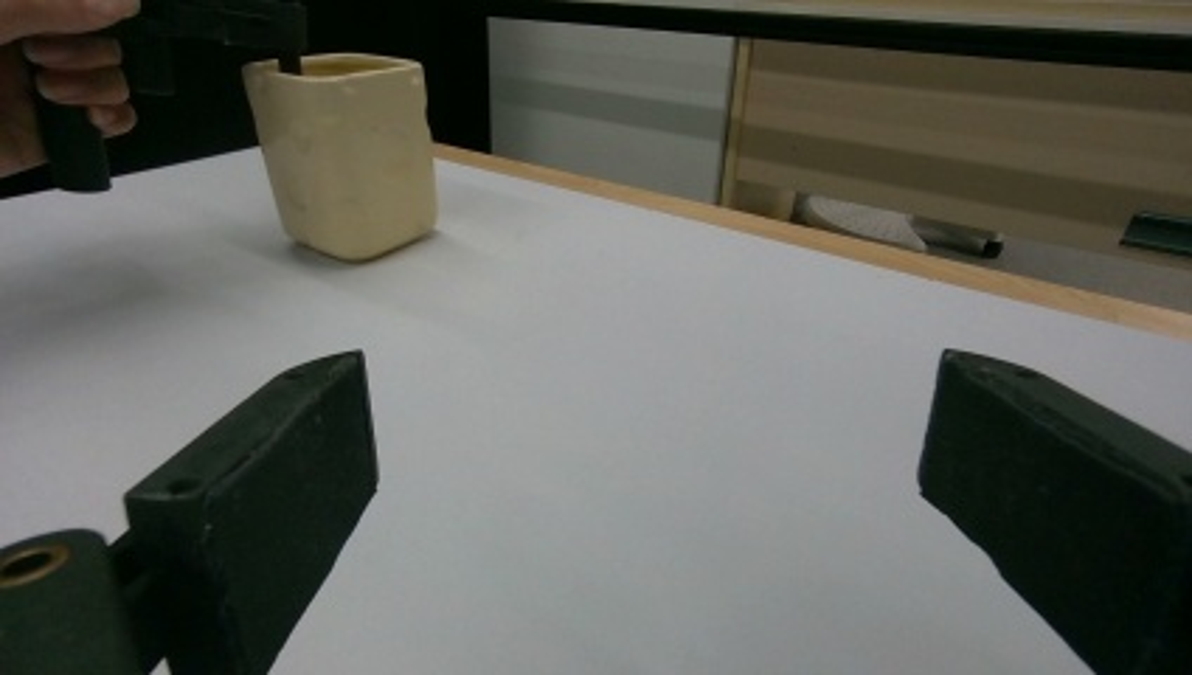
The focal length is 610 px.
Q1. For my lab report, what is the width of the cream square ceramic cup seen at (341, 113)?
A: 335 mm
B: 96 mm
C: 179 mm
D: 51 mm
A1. B

